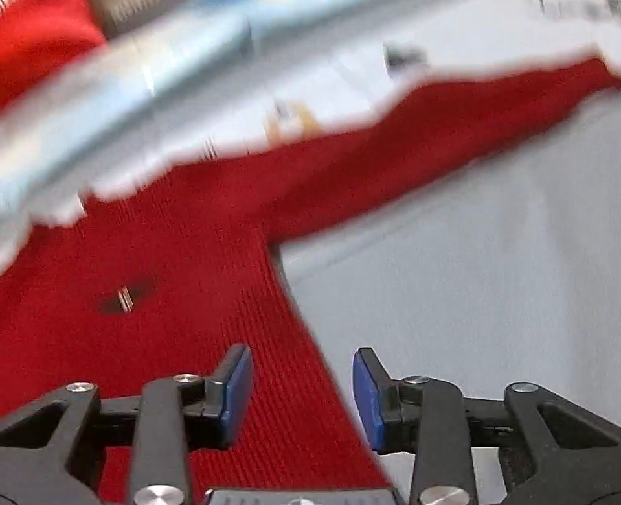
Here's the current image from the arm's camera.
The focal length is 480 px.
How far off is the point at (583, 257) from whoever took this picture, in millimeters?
321 mm
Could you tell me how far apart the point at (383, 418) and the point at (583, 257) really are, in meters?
0.298 m
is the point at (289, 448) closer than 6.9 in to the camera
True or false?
false
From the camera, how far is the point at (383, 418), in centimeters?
9.2 cm
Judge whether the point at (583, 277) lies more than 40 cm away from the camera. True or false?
false
